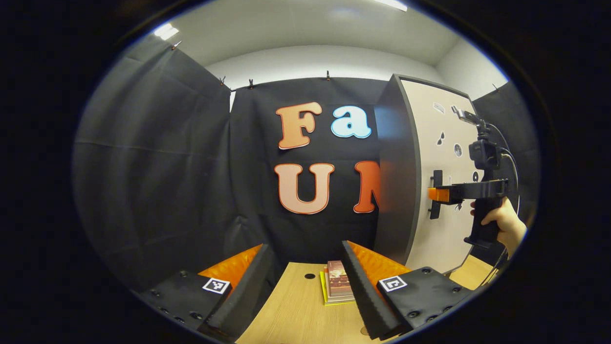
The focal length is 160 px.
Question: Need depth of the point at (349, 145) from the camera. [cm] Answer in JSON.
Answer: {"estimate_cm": 82.3}

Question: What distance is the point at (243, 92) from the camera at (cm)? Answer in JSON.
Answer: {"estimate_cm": 90.6}

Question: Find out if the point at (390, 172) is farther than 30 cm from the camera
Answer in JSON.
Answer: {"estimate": true}

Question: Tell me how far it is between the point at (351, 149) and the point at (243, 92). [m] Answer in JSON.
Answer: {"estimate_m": 0.849}

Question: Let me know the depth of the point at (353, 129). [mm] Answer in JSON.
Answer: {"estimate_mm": 831}

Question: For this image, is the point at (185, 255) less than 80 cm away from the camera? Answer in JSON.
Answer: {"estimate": true}

